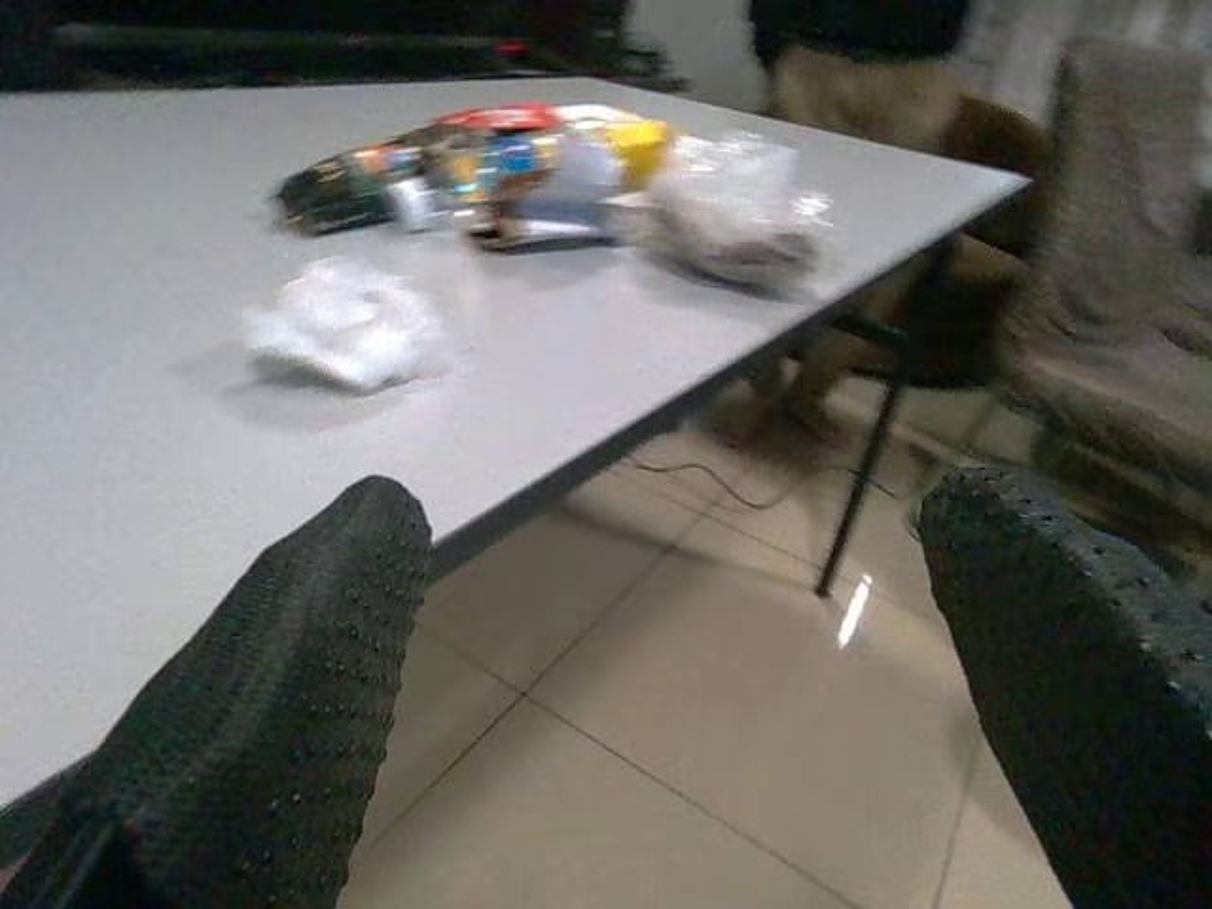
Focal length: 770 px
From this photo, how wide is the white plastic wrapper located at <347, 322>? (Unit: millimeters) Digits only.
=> 49
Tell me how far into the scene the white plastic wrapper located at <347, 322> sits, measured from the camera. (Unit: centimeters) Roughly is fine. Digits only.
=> 29
